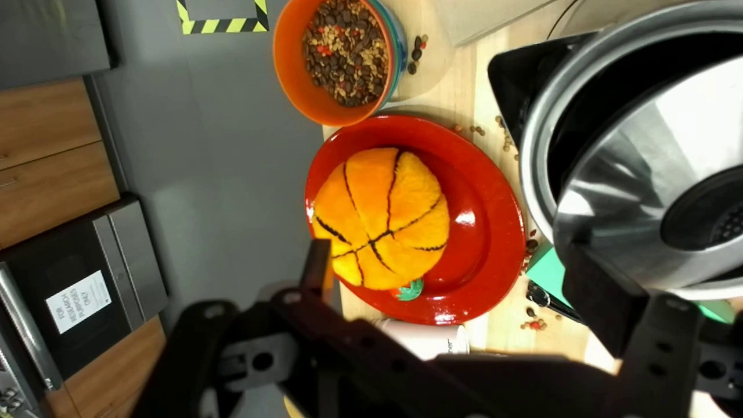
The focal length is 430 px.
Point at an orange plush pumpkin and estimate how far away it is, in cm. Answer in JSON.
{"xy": [380, 213], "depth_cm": 38.9}
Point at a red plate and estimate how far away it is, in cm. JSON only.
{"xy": [468, 283], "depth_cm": 47.9}
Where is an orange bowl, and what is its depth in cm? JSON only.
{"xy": [310, 99], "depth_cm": 42.6}
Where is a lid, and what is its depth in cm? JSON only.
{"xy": [651, 205], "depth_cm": 16.6}
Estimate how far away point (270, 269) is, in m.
2.249
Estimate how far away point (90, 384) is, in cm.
239.3
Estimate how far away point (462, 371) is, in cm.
9.0
